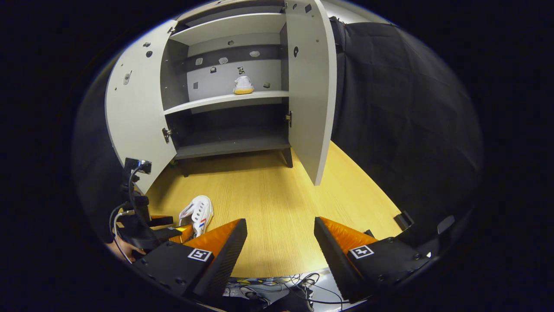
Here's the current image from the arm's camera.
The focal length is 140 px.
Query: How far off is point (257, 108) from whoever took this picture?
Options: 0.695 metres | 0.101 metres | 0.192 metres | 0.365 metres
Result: 0.695 metres
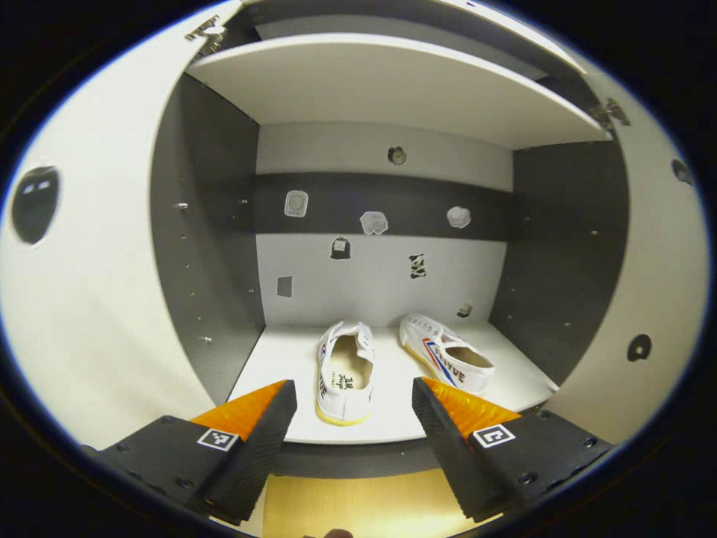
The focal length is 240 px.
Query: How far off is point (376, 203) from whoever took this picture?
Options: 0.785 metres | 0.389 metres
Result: 0.389 metres
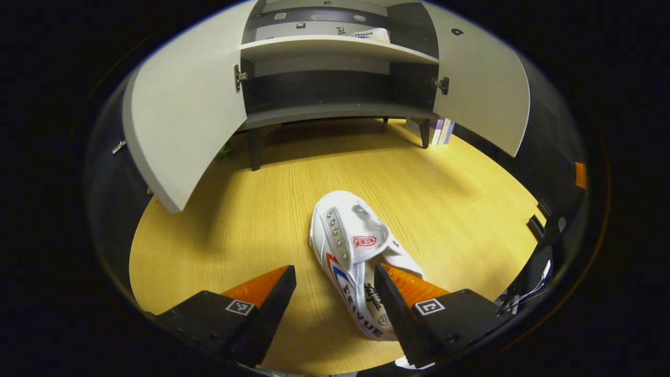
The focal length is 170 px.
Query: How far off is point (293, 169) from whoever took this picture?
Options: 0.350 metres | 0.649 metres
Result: 0.350 metres
